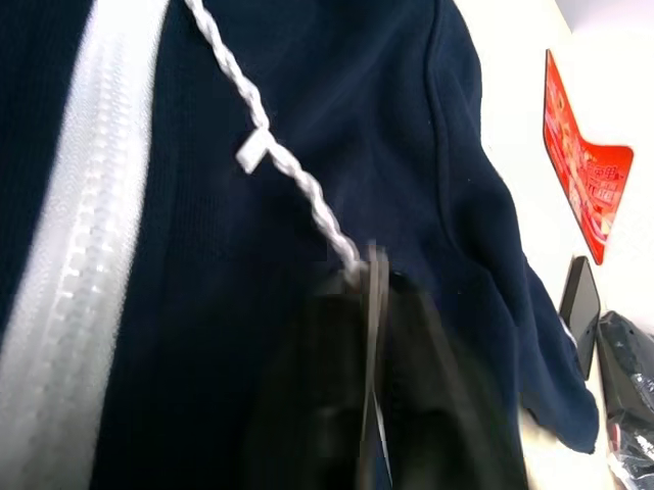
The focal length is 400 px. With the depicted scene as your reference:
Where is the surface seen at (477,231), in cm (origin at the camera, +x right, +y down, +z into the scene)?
(6.8, -0.7, 17.5)

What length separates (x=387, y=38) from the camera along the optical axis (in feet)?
0.48

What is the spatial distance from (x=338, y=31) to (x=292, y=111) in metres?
0.04

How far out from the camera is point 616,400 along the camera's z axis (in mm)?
431

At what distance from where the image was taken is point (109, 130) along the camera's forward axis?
0.08 metres

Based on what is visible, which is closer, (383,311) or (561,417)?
(383,311)

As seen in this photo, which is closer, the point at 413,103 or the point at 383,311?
the point at 383,311

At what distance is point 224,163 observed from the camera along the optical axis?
0.331 ft

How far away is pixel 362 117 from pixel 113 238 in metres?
0.10

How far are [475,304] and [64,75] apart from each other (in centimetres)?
15.4

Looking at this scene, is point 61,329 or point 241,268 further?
point 241,268

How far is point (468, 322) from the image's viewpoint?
0.531ft

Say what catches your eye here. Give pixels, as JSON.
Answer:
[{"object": "cord", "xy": [291, 173]}]

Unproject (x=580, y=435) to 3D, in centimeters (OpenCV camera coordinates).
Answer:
(17.9, 13.0, 27.5)

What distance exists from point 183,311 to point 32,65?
5.7cm

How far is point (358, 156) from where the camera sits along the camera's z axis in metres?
0.14

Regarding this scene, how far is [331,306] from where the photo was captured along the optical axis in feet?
0.24

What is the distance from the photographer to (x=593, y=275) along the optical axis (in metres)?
0.50
